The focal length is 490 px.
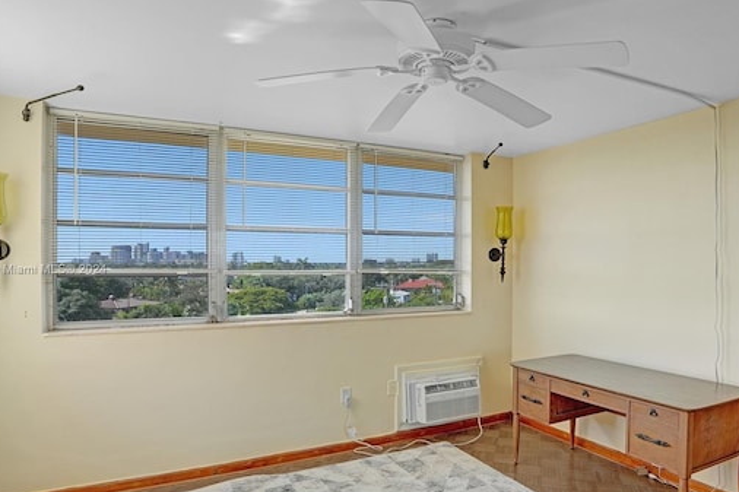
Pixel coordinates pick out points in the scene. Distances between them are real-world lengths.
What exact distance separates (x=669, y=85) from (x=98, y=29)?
2.78m

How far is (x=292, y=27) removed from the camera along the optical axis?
2.04m

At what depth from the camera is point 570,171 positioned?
12.7 ft

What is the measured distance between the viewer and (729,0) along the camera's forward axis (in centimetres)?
178

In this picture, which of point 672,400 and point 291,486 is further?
point 291,486

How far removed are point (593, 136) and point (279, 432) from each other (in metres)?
3.18

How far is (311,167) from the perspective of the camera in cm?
382

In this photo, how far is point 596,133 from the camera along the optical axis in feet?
11.7

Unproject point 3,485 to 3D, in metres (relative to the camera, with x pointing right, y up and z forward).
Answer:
(-2.07, -1.36, 2.77)

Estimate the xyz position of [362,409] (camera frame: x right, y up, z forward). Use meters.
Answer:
(-0.05, -1.27, 3.72)

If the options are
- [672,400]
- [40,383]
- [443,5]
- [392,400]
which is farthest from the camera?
[392,400]

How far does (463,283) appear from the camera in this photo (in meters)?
4.33

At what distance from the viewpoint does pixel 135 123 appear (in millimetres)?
3264

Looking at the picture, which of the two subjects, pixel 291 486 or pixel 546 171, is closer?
pixel 291 486

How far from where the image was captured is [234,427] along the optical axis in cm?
332

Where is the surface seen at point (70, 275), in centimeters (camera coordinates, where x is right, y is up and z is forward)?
(-186, -19, 311)

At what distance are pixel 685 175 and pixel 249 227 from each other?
9.66ft

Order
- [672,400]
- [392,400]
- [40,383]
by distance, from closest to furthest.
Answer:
1. [672,400]
2. [40,383]
3. [392,400]

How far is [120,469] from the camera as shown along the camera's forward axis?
302 centimetres

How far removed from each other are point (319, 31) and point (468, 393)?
300 cm

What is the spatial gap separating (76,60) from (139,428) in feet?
7.01

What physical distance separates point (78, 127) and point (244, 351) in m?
1.76

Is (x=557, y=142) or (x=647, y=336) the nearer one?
(x=647, y=336)
